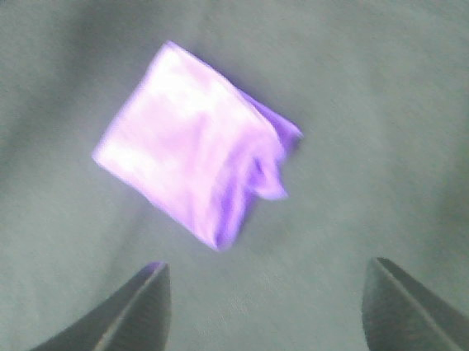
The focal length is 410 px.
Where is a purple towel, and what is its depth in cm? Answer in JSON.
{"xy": [194, 176], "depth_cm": 40.6}
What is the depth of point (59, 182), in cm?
42.5
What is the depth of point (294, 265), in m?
0.393
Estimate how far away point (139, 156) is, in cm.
41.3
